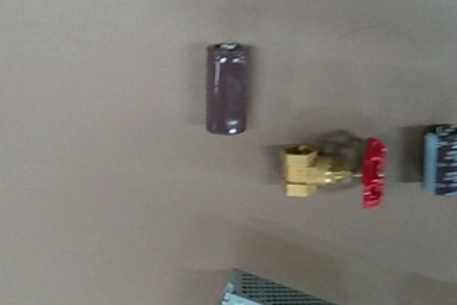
If a strip of tape covers one side edge of the picture far enough to hide the dark maroon capacitor at (228, 87) but not the small black capacitor at (447, 161), which edge is it on: left or right? Left.
Which arrow key, left or right, moves a cursor on this image from the small black capacitor at (447, 161) toward the dark maroon capacitor at (228, 87)? Left.
